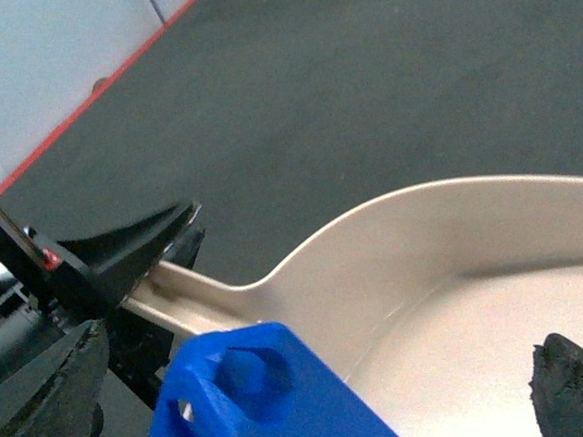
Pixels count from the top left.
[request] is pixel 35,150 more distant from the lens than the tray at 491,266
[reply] yes
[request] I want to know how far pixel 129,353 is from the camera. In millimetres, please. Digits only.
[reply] 255
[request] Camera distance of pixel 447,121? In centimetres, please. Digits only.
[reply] 56
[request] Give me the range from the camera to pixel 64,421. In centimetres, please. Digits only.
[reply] 8
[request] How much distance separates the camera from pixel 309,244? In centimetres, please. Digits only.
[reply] 23
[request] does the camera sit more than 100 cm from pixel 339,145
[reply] no
